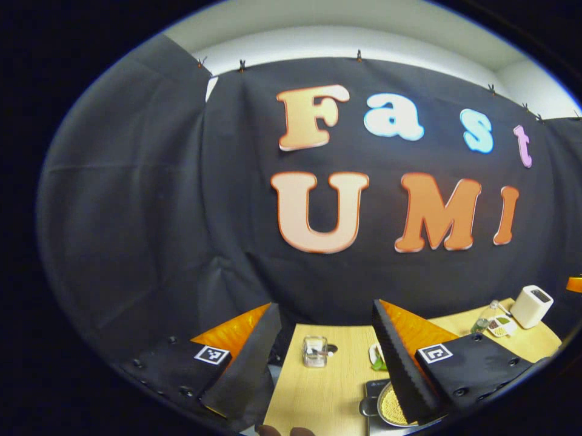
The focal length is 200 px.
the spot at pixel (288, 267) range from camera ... 52.4 centimetres
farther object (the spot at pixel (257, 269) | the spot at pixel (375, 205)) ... the spot at pixel (257, 269)
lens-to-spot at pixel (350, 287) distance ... 50.1 centimetres
